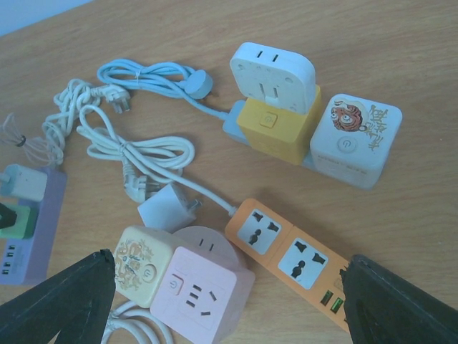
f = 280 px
### Suppose the plug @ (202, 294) leans over sideways onto the white adapter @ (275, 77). Which side of the plug should be propped, left or right, camera's view?
Right.

### Trimming a strip off just one side edge, which side, left or right, would you crop to cut out the purple power strip but keep the plug?
Left.

### If I pad the canvas so the purple power strip ends up centred, which side needs the extra padding, right or left?
Left.

### Tearing strips off a print of this image starting at its top, which of the purple power strip or the white adapter is torn away first?
The white adapter.

